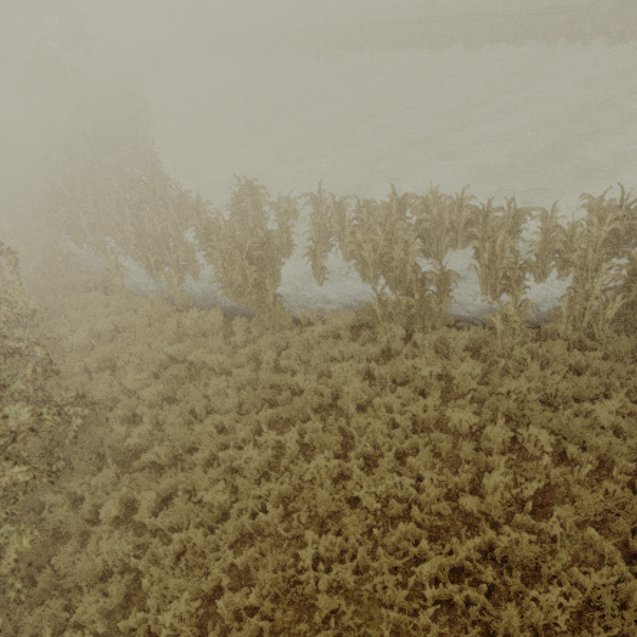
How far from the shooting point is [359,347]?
9882mm

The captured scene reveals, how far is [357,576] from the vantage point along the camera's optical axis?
6.72m

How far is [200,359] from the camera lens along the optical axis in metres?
10.7

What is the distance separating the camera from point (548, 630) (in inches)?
231

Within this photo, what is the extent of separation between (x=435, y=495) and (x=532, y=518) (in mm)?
1442

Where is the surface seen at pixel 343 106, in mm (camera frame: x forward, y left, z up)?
(26904, -1428, 12273)

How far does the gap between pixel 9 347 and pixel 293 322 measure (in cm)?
600

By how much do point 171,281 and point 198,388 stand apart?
13.9ft

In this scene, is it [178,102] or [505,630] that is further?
[178,102]

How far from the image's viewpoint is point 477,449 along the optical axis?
26.2 feet

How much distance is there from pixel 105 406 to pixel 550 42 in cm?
3062

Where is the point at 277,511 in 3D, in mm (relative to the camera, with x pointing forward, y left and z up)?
(7369, 669, -3128)

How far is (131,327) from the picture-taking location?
1215 centimetres

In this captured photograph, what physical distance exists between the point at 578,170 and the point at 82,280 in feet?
56.1

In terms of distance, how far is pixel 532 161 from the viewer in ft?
57.2

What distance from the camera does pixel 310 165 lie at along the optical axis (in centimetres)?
2086

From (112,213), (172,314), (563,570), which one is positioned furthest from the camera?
(112,213)

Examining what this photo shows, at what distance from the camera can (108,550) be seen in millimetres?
7202

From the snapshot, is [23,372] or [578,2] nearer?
[23,372]

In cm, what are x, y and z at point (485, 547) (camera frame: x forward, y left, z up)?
(671, -244, -336)

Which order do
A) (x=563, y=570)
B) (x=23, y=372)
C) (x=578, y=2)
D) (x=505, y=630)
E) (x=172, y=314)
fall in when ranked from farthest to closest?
(x=578, y=2) > (x=172, y=314) > (x=23, y=372) > (x=563, y=570) > (x=505, y=630)

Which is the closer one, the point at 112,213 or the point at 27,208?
the point at 112,213
